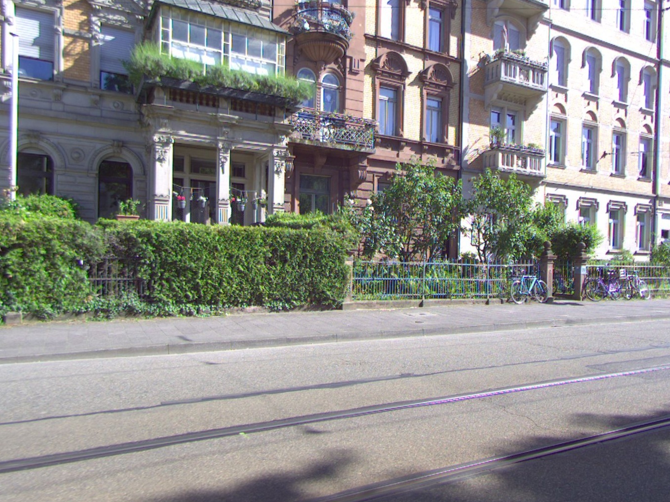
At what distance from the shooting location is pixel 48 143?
567 inches

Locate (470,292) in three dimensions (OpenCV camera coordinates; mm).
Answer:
(3971, 1157, 14308)

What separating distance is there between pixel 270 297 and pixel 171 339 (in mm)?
3572

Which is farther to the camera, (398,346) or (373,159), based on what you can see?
(373,159)

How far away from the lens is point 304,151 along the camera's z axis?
18.3m

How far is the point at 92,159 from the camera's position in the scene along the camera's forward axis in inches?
590

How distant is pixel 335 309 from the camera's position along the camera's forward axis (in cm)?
1192

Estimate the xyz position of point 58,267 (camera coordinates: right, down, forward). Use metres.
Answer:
(-5.28, 0.30, 9.34)

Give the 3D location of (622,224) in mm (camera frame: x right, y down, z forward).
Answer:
(16050, -1423, 27373)

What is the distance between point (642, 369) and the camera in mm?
6687

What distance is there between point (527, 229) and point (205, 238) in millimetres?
13141

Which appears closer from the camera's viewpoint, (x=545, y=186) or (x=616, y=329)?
(x=616, y=329)

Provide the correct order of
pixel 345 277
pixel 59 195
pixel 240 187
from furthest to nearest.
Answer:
pixel 240 187 → pixel 59 195 → pixel 345 277

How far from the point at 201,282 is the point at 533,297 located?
990 centimetres

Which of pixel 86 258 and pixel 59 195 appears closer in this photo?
pixel 86 258

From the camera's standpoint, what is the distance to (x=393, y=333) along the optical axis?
9735 mm

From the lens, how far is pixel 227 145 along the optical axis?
48.7 ft

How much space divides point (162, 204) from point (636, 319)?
13270 mm

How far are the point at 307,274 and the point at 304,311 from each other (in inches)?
32.9

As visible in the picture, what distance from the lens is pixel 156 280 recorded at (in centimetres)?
1018

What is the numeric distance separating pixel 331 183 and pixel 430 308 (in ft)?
25.2

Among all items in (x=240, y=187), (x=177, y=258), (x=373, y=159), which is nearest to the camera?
(x=177, y=258)

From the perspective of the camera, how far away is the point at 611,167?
27347 millimetres
